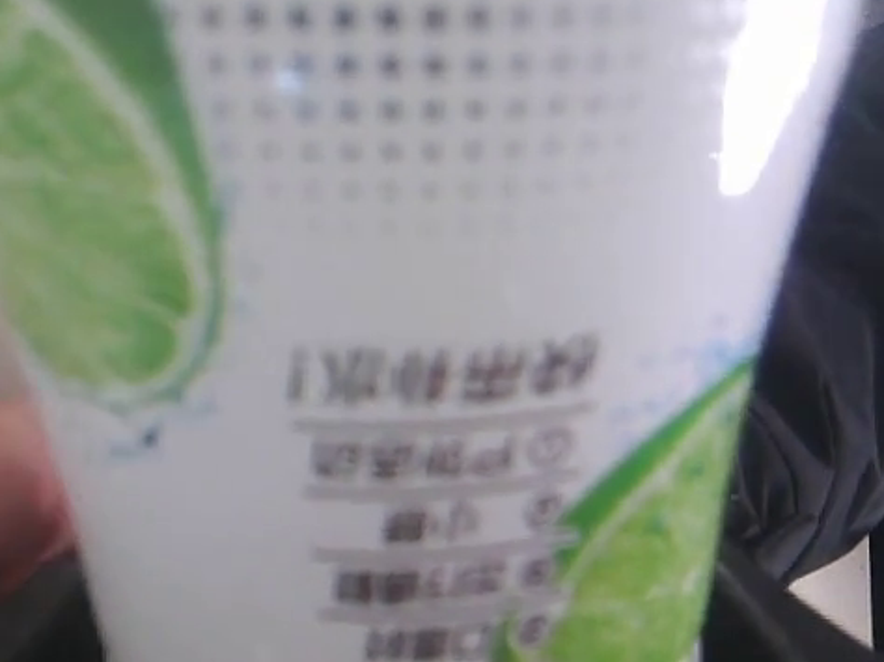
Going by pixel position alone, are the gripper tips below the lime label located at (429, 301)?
yes
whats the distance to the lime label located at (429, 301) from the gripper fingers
7.3 cm
